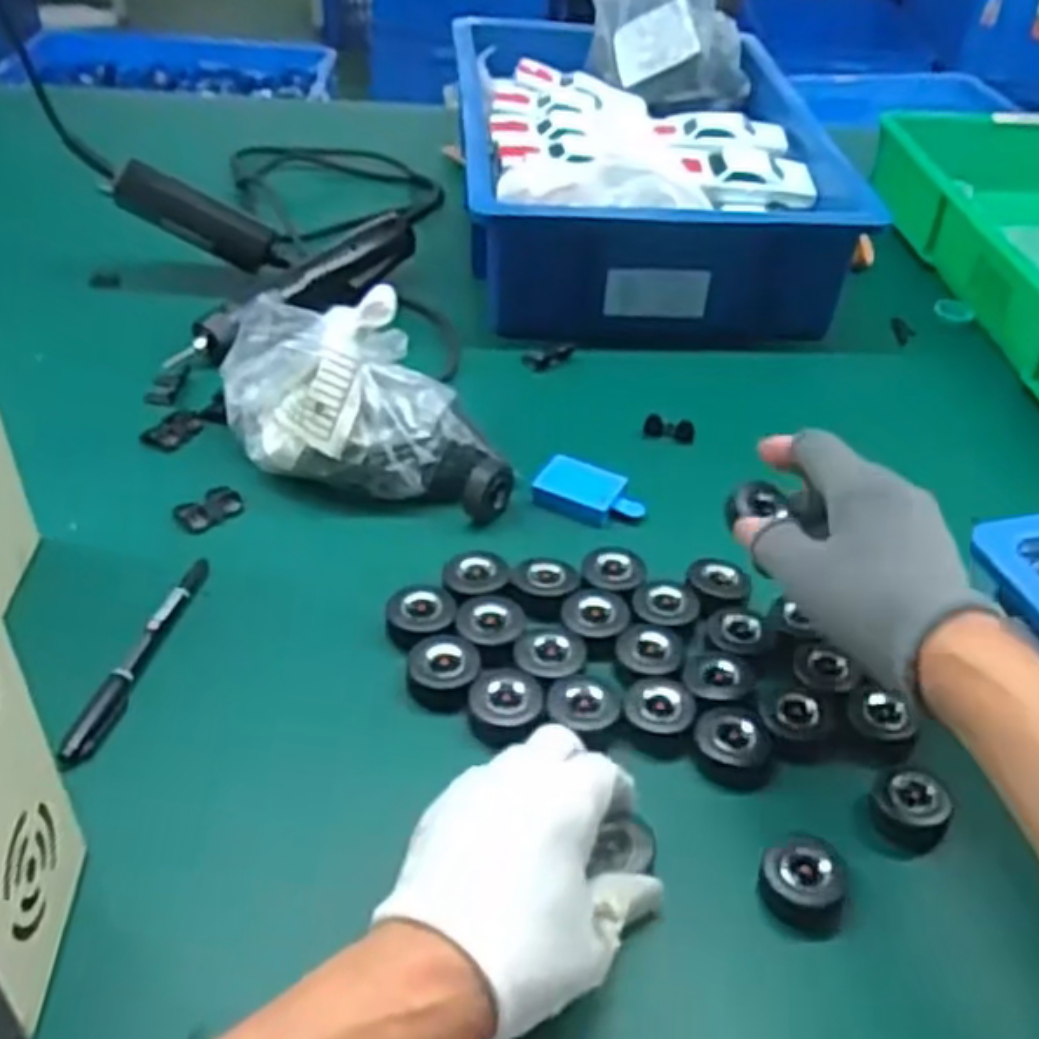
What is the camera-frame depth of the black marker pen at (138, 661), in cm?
54.3
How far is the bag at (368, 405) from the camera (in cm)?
65.4
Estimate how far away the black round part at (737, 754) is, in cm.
52.9
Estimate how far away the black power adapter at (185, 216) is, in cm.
80.7
